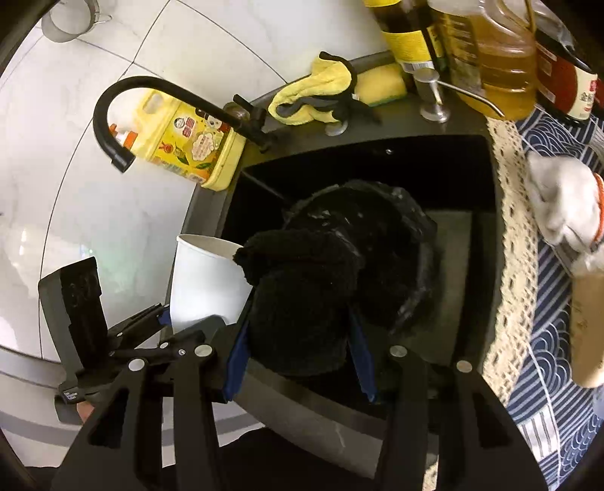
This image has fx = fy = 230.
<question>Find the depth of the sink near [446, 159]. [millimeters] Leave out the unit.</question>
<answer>229</answer>
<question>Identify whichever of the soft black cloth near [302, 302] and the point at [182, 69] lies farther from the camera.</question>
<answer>point at [182, 69]</answer>
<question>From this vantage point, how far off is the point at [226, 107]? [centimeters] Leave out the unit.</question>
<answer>40.2</answer>
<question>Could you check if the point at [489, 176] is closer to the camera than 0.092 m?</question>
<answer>No</answer>
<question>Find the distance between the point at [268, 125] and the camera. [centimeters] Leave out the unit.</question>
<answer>38.4</answer>
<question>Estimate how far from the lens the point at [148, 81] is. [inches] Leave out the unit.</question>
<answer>7.5</answer>
